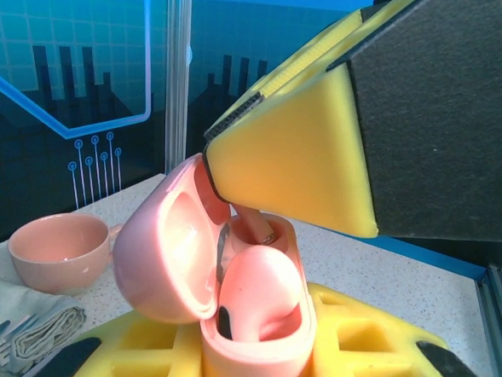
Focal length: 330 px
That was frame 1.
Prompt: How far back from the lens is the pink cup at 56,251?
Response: Roughly 47.6 cm

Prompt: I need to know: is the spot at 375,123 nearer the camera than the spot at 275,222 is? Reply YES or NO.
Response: YES

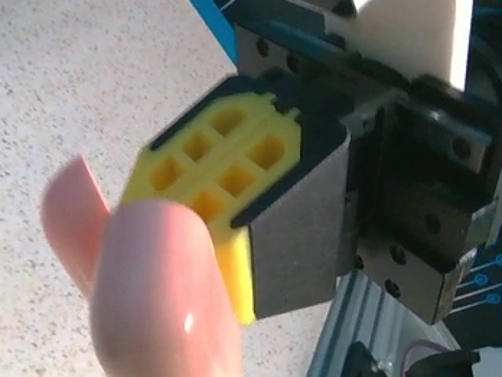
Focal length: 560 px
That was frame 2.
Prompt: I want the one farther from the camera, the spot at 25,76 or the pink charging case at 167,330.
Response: The spot at 25,76

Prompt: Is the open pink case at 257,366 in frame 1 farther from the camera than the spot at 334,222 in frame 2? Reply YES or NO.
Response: NO

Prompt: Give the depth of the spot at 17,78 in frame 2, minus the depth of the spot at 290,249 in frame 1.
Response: 33.5 cm

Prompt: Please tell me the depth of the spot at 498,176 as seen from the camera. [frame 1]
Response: Roughly 6.4 cm

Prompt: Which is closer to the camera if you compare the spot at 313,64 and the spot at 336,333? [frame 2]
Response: The spot at 313,64

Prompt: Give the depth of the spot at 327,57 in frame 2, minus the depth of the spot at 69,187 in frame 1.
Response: -45.6 cm

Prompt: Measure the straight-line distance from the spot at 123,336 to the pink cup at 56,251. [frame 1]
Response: Roughly 49.1 cm

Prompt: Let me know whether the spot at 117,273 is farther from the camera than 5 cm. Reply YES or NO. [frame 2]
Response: YES

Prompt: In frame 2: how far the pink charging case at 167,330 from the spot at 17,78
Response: Roughly 37.0 cm

